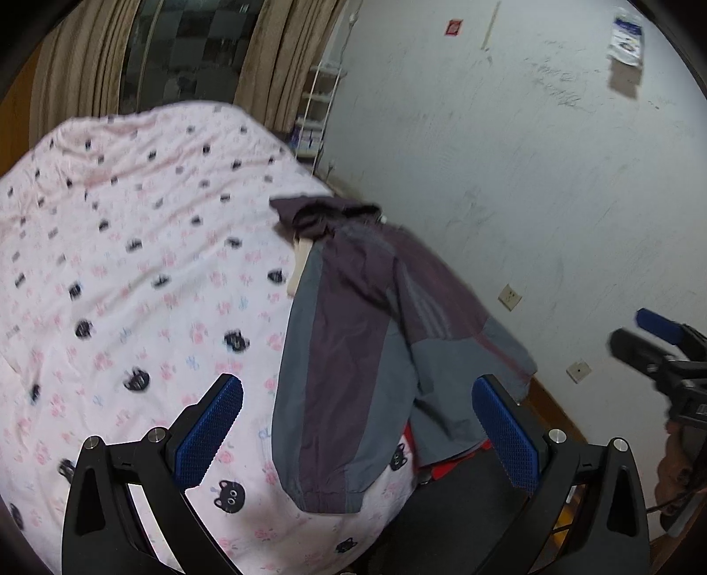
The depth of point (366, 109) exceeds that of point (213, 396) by 134 centimeters.
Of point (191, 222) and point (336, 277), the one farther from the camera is point (191, 222).
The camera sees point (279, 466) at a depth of 20 centimeters.
